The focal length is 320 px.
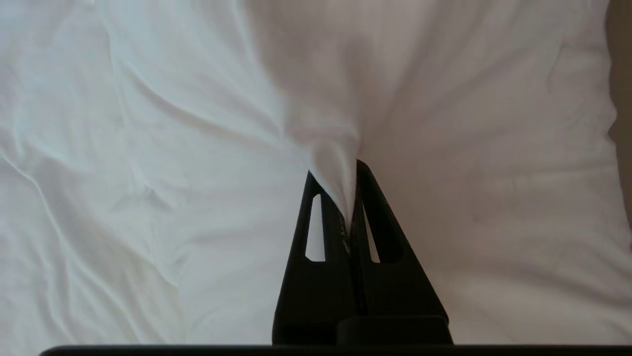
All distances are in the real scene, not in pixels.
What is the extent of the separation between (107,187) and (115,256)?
0.075 m

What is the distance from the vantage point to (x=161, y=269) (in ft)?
1.112

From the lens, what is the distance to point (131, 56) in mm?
306

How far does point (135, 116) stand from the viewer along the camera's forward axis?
310 mm

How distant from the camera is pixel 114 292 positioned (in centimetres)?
34.2

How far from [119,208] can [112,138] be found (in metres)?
0.074

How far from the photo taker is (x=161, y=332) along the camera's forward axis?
0.343 m

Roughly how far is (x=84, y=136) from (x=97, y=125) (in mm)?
19

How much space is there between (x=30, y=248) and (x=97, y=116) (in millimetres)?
162

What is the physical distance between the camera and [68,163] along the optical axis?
1.106ft

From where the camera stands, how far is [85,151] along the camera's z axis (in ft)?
1.103

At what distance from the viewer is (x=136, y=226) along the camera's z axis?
0.339 meters

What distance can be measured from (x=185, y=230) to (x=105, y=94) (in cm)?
17.3

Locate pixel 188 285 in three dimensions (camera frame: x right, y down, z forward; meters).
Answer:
(-0.129, 0.106, 0.317)

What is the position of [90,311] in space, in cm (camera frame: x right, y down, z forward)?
(-24.8, 14.4, 34.4)

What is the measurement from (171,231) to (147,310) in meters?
0.102

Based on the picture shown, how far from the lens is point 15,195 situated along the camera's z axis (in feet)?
1.115

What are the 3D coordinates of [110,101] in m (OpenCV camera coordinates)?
(-0.218, -0.082, 0.333)
